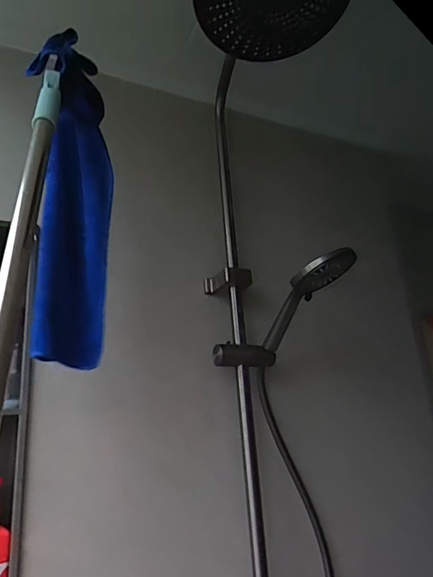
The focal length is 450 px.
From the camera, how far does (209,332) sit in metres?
0.819

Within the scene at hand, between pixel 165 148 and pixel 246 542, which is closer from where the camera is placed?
pixel 246 542

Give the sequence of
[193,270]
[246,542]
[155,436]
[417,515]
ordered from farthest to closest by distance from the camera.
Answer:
[417,515] > [193,270] > [155,436] > [246,542]

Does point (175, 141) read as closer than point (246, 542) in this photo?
No

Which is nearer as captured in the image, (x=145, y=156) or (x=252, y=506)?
(x=252, y=506)

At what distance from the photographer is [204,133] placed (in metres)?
0.942

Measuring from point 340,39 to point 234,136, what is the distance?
32.8cm

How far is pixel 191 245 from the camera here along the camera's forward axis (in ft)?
2.921

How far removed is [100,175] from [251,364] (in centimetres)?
41.2

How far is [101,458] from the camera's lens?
0.778 metres

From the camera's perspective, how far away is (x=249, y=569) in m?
0.695

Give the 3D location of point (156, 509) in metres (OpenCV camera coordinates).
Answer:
(-0.101, 0.369, 0.747)

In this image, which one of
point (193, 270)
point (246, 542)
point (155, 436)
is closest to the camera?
point (246, 542)

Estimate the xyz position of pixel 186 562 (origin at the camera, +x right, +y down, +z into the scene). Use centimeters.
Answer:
(-4.8, 44.0, 71.7)

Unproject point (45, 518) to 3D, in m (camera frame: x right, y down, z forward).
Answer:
(-0.279, 0.375, 0.729)

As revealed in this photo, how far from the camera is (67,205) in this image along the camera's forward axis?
606 millimetres

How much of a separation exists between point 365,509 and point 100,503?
2.451 ft

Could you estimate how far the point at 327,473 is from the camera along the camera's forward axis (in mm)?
1172

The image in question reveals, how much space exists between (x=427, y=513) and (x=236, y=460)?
65.9 centimetres

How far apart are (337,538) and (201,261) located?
89.1 cm

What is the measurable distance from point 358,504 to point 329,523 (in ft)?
0.354

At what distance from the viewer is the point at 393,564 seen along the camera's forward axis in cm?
118.4

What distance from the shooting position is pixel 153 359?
83.1cm
